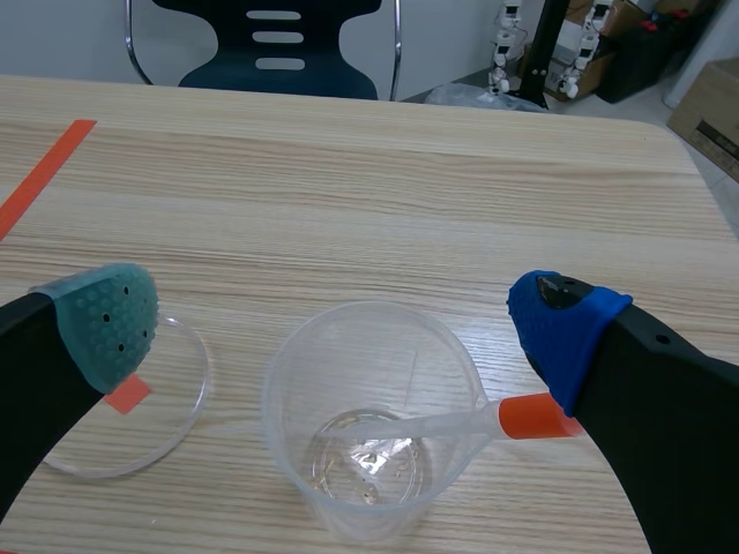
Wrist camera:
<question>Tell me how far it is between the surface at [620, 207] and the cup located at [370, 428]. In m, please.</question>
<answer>0.264 m</answer>
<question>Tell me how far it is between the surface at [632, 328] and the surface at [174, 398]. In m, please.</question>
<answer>0.236 m</answer>
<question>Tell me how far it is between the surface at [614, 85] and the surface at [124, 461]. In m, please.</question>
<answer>2.139 m</answer>
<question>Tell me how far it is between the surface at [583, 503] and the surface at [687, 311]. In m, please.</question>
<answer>0.156 m</answer>
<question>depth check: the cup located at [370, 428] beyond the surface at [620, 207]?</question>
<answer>nope</answer>
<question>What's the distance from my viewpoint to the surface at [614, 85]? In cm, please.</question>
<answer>183.6 cm</answer>
